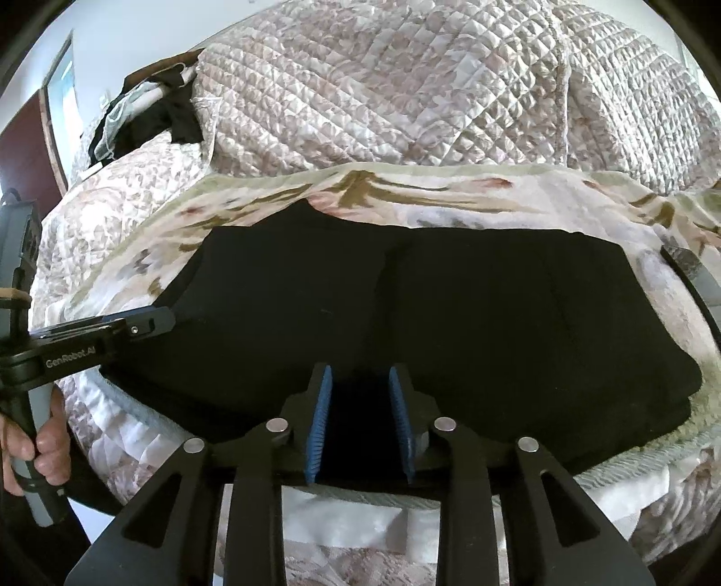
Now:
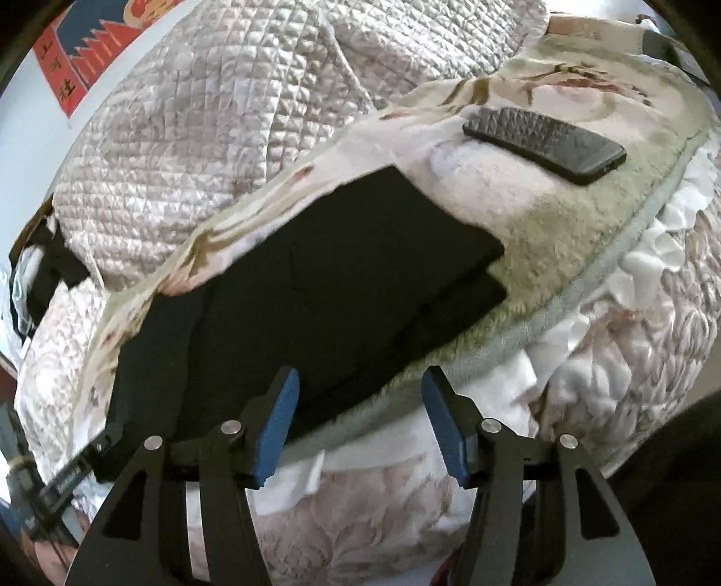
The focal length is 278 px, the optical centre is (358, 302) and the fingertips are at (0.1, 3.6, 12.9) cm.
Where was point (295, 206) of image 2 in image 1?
[501, 214]
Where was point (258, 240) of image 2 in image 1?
[457, 222]
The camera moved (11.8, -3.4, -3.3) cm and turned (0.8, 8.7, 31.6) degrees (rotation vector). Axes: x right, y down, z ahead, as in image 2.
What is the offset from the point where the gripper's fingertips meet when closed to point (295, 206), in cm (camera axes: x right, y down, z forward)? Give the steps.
Match in image 1: (501, 214)
Lens distortion: too large to triangulate
Estimated depth ≈ 31.3 cm
Right of the camera ≈ -7.5 cm
Down from the camera ≈ -11.4 cm
Offset = (right, down, depth) - fingertips = (-7.5, -11.4, 31.3) - (0.1, 3.6, 12.9) = (-7.6, -15.0, 18.4) cm
Would the fingertips close on that exact spot? no
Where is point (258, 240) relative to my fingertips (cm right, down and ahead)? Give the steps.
Match in image 1: (457, 222)
Lens distortion: too large to triangulate
Estimated depth ≈ 29.9 cm
Right of the camera ≈ -11.4 cm
Down from the camera ≈ -7.1 cm
Offset = (right, down, depth) - fingertips = (-11.4, -7.1, 29.9) - (0.1, 3.6, 12.9) = (-11.5, -10.7, 17.0) cm
Would the fingertips close on that exact spot? no
